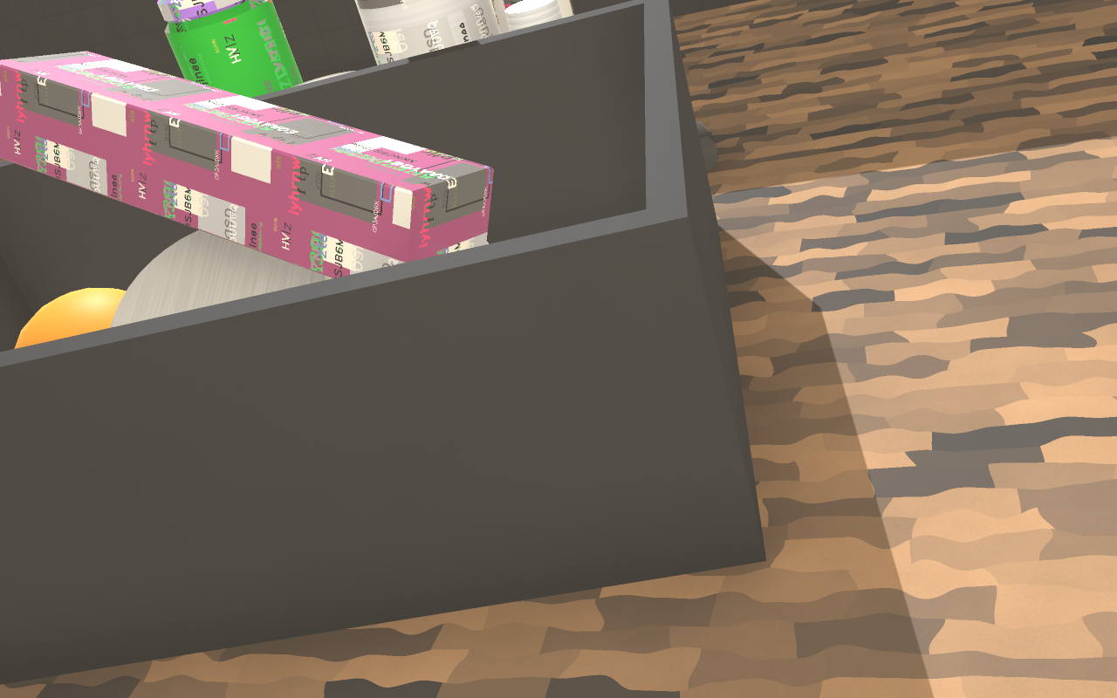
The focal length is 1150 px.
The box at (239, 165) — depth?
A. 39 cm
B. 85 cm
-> A
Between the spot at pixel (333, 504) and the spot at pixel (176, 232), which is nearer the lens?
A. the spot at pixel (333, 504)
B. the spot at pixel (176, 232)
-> A
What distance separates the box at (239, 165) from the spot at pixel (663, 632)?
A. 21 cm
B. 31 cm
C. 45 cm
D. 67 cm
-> A
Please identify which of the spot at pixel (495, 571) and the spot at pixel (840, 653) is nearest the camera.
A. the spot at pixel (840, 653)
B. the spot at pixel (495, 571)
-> A
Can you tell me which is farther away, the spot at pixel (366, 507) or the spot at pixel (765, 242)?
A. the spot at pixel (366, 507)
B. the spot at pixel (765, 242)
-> B
